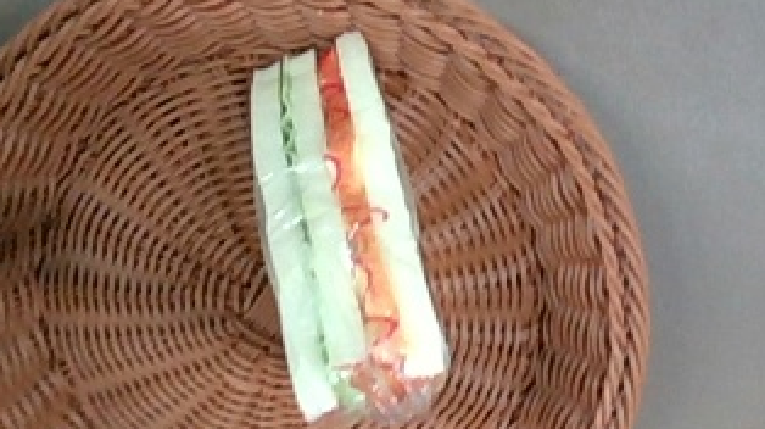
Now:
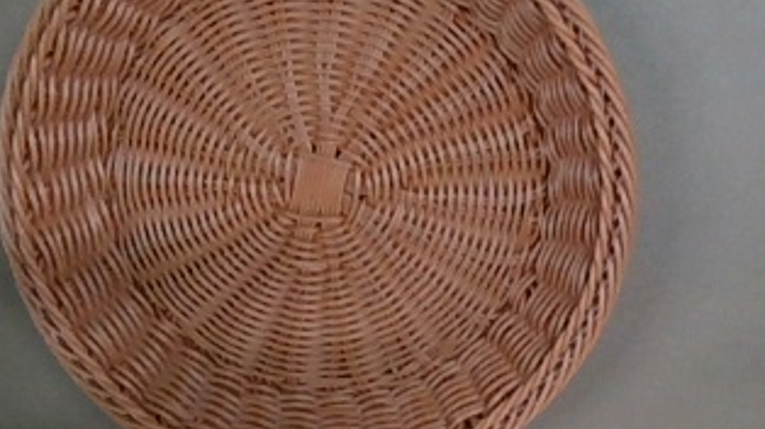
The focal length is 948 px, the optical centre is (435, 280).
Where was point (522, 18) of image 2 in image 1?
[574, 238]
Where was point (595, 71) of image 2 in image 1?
[627, 332]
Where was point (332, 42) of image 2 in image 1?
hidden
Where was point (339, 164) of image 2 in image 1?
hidden
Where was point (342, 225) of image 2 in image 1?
hidden
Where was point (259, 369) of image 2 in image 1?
out of view
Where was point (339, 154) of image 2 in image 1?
hidden
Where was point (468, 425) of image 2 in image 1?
out of view
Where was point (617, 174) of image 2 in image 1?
out of view
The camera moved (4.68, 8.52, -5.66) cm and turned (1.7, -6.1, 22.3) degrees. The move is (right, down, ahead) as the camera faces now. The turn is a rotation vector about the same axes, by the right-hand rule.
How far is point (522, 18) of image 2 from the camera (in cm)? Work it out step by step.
Same point in image 1: (574, 238)
Lens distortion: small
With the camera's turn undone = (574, 238) rotated by (-1.7, 6.1, -22.3) degrees = (655, 195)
Shift in y = 195 - 18 = 177 px
Pixels from centre = 195 - 280 = -85 px
Depth = (focal length * move down - pixels from centre * move ahead) / shift = (948 * 8.52 - (-85) * (-5.66)) / 177 = (8076.96 - 481.1) / 177 = 7595.86 / 177 = 42.9 cm
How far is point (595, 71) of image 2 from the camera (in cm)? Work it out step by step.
Same point in image 1: (627, 332)
Lens distortion: small
With the camera's turn undone = (627, 332) rotated by (-1.7, 6.1, -22.3) degrees = (744, 263)
Shift in y = 263 - 71 = 192 px
Pixels from centre = 263 - 280 = -17 px
Depth = (focal length * move down - pixels from centre * move ahead) / shift = (948 * 8.52 - (-17) * (-5.66)) / 192 = (8076.96 - 96.22) / 192 = 7980.74 / 192 = 41.6 cm
